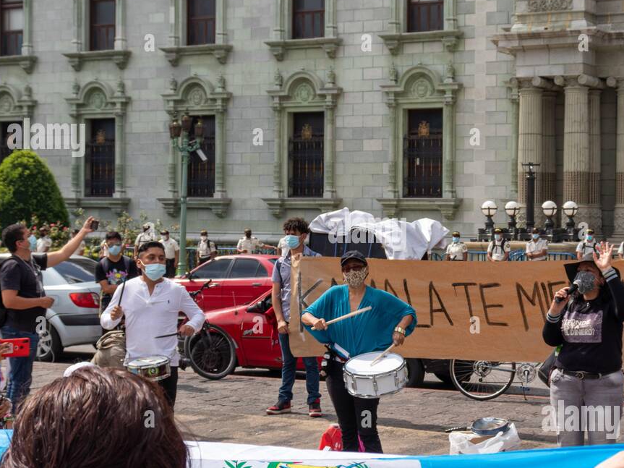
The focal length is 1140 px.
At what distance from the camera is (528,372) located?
13.4 metres

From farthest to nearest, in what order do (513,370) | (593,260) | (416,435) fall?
(513,370)
(416,435)
(593,260)

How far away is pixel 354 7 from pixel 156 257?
25381 millimetres

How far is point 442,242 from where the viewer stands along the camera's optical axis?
25565 mm

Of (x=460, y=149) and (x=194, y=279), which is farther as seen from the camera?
(x=460, y=149)

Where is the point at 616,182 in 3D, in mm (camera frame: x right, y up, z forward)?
(7988, 1352, 29728)

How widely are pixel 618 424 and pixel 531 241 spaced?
18894 mm

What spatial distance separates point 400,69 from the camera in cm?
3312

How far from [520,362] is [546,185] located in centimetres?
1830

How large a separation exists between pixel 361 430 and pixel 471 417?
3846 millimetres

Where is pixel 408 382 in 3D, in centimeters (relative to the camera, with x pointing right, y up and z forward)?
(122, -188, 1439)

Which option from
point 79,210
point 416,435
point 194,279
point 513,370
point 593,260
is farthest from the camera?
point 79,210

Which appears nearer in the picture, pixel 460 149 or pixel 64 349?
pixel 64 349

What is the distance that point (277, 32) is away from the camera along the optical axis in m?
34.8

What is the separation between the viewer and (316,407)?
12.1 meters

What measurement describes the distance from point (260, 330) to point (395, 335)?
6.36 meters

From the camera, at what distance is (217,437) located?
1073 centimetres

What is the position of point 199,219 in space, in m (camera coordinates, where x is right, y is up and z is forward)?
(-3.54, 0.45, 36.15)

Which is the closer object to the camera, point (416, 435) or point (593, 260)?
point (593, 260)

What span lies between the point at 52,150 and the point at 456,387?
27.7 metres

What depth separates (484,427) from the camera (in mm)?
7623

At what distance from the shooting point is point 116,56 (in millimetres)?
37172

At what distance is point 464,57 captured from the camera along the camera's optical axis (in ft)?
106
